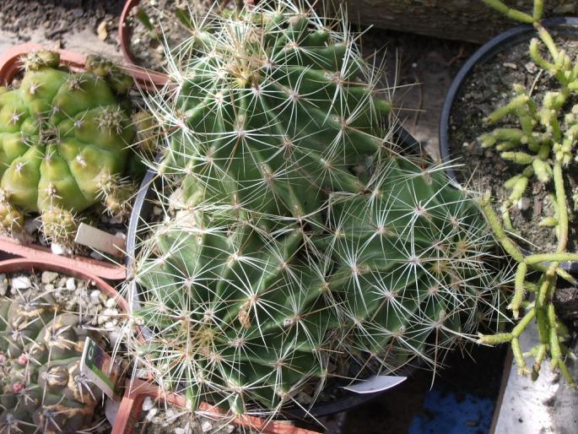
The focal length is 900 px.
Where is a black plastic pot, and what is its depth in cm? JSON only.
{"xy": [141, 230], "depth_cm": 43.7}
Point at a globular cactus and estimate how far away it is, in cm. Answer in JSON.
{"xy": [412, 265], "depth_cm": 38.0}
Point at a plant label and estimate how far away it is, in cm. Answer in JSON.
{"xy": [100, 369], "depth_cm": 41.7}
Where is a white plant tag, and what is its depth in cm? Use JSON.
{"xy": [375, 384], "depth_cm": 40.0}
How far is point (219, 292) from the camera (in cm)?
37.2
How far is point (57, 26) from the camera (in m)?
0.553
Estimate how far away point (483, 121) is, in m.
0.457
